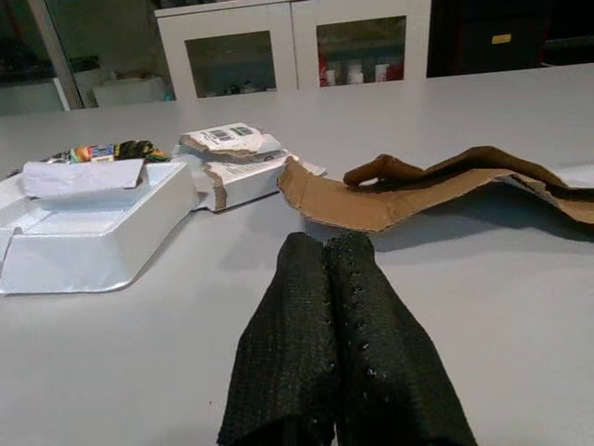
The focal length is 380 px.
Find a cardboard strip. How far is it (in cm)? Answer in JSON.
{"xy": [418, 186], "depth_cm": 24.9}
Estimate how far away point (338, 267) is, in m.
0.08
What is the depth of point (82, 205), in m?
0.28
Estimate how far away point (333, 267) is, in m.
0.08
